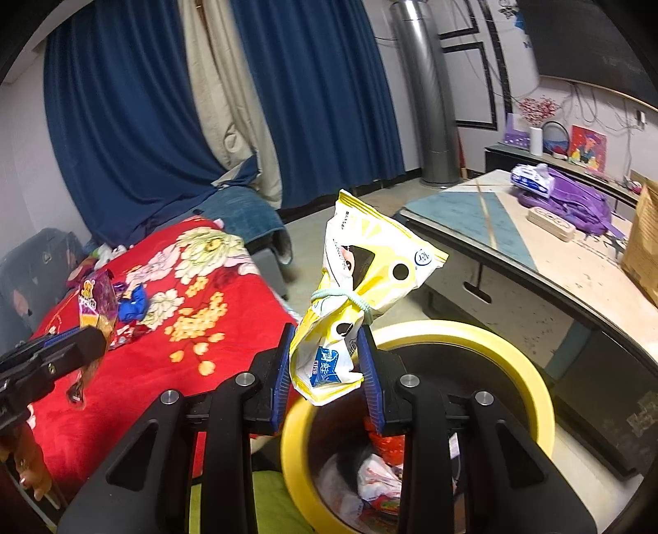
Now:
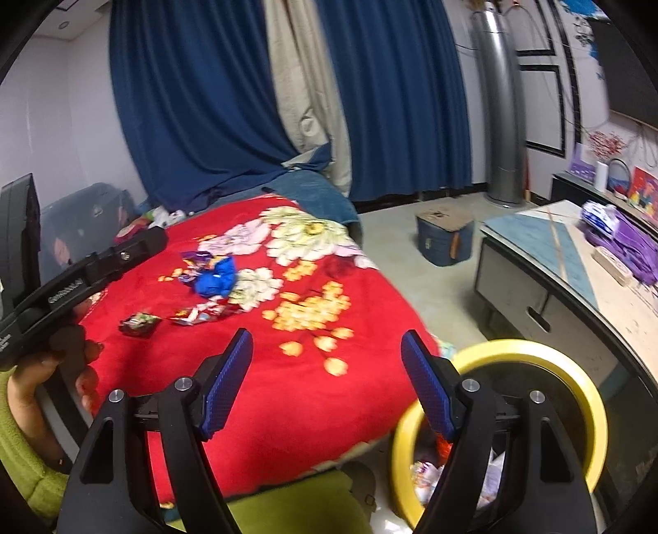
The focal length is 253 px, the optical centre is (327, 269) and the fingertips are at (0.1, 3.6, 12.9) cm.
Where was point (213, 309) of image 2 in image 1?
[127, 332]
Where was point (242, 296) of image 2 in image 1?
[153, 317]
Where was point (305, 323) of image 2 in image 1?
[190, 333]
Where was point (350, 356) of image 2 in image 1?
[219, 357]
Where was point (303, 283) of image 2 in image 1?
[198, 297]
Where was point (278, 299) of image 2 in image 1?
[176, 315]
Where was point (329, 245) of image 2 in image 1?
[221, 258]
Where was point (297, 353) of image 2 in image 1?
[179, 359]
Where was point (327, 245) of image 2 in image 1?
[219, 259]
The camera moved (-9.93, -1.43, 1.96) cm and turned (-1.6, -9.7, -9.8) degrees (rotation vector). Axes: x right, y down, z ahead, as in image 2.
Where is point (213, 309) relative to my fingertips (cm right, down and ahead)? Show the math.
Match in image 1: (127, 332)
Lens distortion: too large to triangulate
Depth by eye ~ 29.1 cm
Right of the camera ~ -14.2 cm
Down from the camera ~ 5.0 cm
Offset = (right, down, depth) - fingertips = (-14.2, 5.0, 29.1) - (0.1, 3.6, 12.9) = (-14.3, 1.4, 16.2) cm
Between the fingers? no
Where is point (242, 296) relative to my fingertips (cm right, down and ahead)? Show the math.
Match in image 1: (153, 317)
Lens distortion: too large to triangulate
Depth by eye ~ 33.5 cm
Right of the camera ~ -11.6 cm
Down from the camera ~ 3.7 cm
Offset = (right, down, depth) - fingertips = (-11.6, 3.7, 33.5) - (0.1, 3.6, 12.9) = (-11.7, 0.1, 20.6) cm
Between the fingers? no
